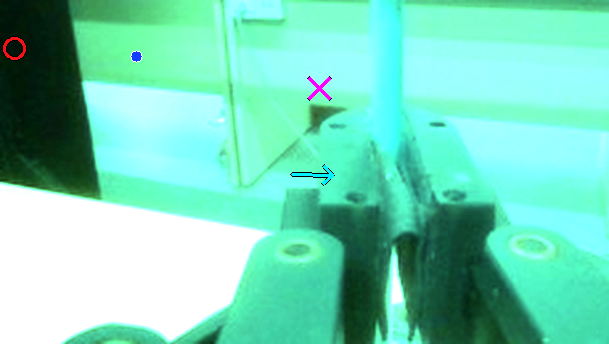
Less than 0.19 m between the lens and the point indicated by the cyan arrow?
yes

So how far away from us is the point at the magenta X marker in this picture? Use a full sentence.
From the lens, the point at the magenta X marker is about 1.74 m away.

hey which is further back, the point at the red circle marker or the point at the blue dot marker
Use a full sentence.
Looking at the point at the red circle marker and the point at the blue dot marker, the one further back is the point at the blue dot marker.

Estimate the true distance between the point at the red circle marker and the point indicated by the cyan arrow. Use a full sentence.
distance from the point at the red circle marker to the point indicated by the cyan arrow is roughly 1.54 m

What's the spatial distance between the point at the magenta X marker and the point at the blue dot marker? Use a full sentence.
Going straight from the point at the magenta X marker to the point at the blue dot marker covers 0.64 m.

